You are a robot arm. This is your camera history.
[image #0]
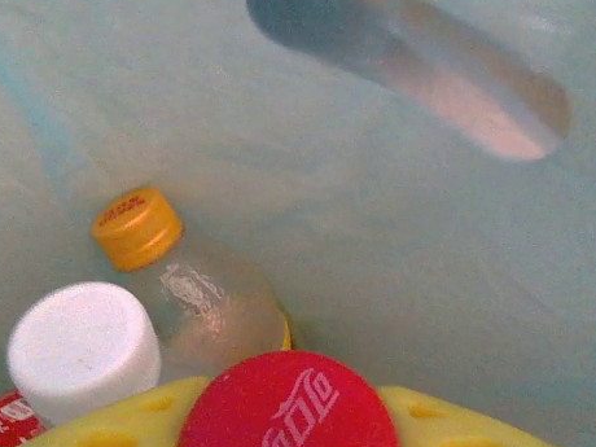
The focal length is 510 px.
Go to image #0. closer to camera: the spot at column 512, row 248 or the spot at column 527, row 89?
spot at column 527, row 89
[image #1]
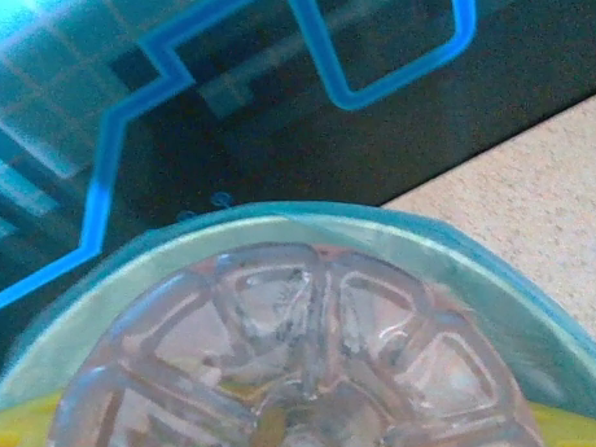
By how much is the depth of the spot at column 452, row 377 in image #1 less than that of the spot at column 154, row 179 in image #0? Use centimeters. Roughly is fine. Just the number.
11
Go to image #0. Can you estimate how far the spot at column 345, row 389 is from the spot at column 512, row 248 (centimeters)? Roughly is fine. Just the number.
9
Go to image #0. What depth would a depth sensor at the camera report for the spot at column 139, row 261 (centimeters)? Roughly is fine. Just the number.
17
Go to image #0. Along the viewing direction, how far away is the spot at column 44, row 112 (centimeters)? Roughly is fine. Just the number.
14
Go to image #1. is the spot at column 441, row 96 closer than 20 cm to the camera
No.
